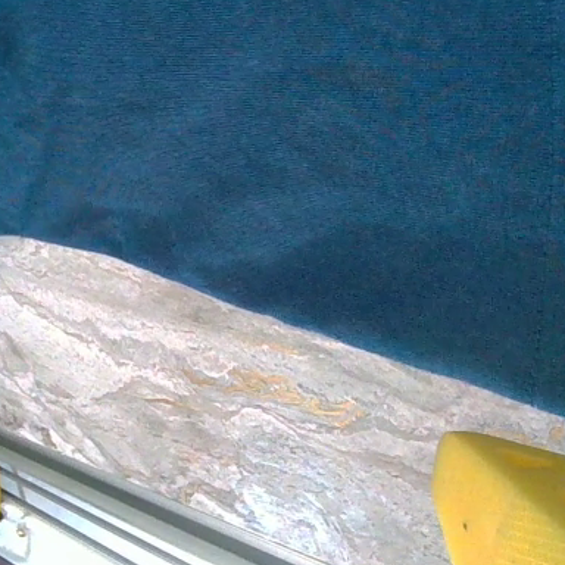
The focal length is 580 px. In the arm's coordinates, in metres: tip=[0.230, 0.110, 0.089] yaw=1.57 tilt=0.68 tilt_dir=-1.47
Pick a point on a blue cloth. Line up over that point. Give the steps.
Blue cloth: at (375, 119)
Spot straight below the gripper: (397, 274)
Error right in the image ≈ -0.012 m
Error up in the image ≈ 0.037 m
Image right, in the arm's axes = (cos(yaw), sin(yaw)) = (cos(1.57), sin(1.57)) = (0.001, 1.000)
Image up, in the arm's axes = (-sin(yaw), cos(yaw)) = (-1.000, 0.001)
Move = error right × image right + error up × image up = -0.012 × (0.001, 1.000) + 0.037 × (-1.000, 0.001) = (-0.037, -0.012) m
Goal = tip + move = (0.230, 0.110) + (-0.037, -0.012) = (0.193, 0.098) m
Length of the move = √((-0.037)² + (-0.012)²) = 0.039 m
Lined up before moving (within 0.02 m)? 0.039 ≥ 0.02, so no
